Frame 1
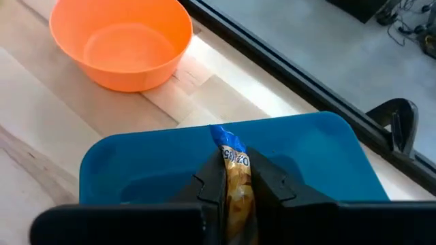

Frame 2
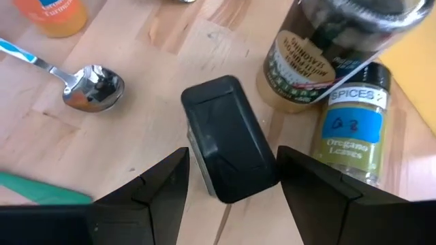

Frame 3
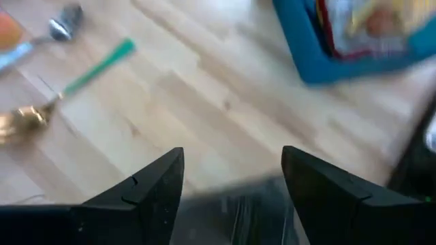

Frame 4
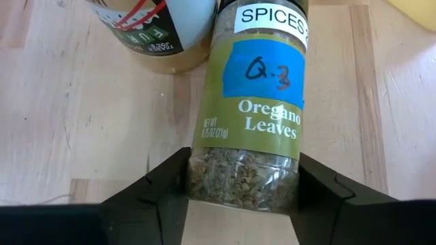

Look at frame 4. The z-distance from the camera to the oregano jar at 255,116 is 7.8 cm.
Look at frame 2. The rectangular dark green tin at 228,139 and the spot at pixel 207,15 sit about 16.5 cm from each other.
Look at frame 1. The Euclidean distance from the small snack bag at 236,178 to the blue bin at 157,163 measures 7.0 cm.
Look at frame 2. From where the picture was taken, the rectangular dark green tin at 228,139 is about 10.0 cm away.
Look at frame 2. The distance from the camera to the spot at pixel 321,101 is 20.0 cm.
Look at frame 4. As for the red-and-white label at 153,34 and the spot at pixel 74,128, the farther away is the spot at pixel 74,128.
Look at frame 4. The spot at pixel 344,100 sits 12.8 cm from the camera.
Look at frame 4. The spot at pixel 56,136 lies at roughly 13.1 cm from the camera.
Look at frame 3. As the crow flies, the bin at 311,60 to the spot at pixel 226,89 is 11.0 cm.
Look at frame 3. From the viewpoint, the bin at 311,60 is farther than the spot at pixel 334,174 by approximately 19.1 cm.
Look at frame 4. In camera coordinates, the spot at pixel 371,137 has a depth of 12.3 cm.
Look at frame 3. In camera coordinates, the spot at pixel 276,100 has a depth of 29.5 cm.
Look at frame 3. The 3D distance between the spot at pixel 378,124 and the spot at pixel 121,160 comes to 32.9 cm.
